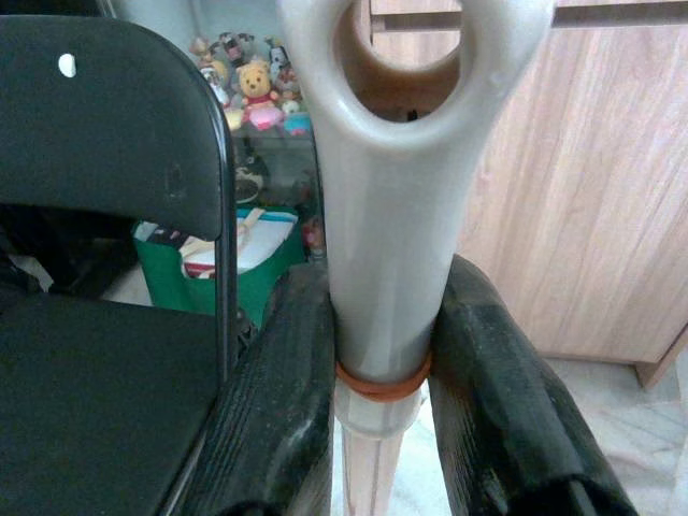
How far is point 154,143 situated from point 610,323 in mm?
794

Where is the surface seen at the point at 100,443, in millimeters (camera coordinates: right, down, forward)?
(-257, 192, 452)

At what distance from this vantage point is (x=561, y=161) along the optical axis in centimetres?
60.4

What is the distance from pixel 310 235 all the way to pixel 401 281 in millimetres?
1022

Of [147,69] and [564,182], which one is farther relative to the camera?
[564,182]

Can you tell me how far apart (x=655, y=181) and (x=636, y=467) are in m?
0.53

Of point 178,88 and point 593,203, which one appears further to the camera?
point 593,203

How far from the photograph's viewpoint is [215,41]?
1101 millimetres

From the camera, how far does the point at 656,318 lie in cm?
76.5

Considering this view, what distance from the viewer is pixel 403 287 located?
6.8 centimetres

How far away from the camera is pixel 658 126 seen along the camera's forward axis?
0.55m

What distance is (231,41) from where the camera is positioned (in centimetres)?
106.2

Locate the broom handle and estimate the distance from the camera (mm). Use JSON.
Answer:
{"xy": [393, 195], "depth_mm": 59}

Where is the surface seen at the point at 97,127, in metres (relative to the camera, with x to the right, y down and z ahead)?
(-0.240, -0.125, 0.417)

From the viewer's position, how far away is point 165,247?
92.4 centimetres

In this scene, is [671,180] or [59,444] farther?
[671,180]

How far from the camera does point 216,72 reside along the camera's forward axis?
103.5 cm

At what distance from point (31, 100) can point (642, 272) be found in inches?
33.51
